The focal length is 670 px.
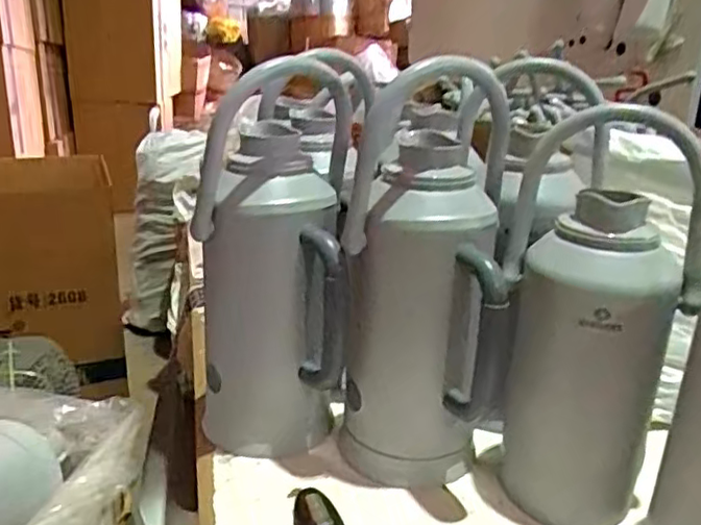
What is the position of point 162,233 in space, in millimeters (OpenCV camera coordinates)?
(-640, -98, 2262)

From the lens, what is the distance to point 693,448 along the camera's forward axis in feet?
2.102

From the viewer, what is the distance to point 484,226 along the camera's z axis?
675 millimetres

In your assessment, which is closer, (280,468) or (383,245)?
(383,245)

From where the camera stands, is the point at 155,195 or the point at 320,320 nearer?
the point at 320,320

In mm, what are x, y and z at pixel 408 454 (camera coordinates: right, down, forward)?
(66, 221, 764)

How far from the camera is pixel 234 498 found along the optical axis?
0.750 metres

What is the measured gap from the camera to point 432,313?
71.6 centimetres

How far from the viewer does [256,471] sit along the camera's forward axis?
31.17 inches

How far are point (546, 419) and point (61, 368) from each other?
1.100 metres

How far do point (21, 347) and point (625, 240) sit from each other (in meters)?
1.246

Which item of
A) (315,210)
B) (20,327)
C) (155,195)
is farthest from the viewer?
(155,195)

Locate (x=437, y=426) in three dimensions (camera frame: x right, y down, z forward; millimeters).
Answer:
(99, 186, 753)

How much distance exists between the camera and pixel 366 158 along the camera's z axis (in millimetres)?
661

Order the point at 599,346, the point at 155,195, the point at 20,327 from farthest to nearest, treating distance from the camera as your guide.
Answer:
1. the point at 155,195
2. the point at 20,327
3. the point at 599,346

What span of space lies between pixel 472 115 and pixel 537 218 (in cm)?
17.1

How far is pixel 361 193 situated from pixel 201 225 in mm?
186

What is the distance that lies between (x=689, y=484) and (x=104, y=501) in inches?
27.18

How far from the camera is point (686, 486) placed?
65.4 cm

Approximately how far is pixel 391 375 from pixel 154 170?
1666 millimetres

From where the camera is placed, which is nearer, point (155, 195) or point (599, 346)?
point (599, 346)

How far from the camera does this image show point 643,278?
0.637m

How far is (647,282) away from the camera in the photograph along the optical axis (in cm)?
63.5
